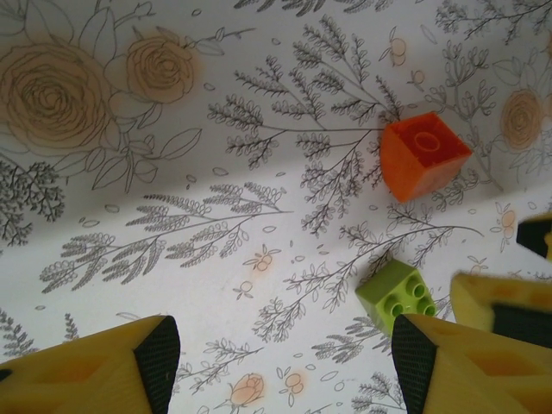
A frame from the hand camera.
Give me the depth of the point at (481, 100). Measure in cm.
Roughly 20.2 cm.
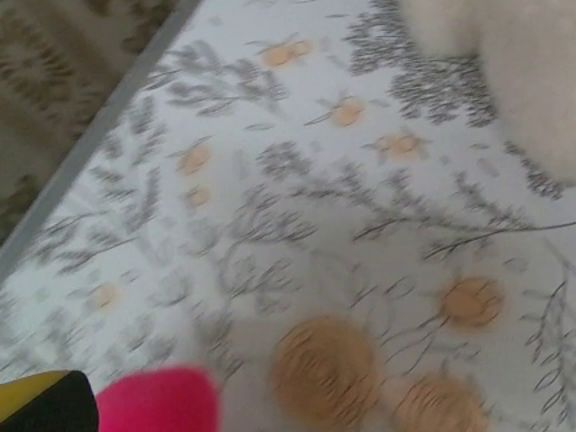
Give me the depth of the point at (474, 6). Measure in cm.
Roughly 15.6 cm.
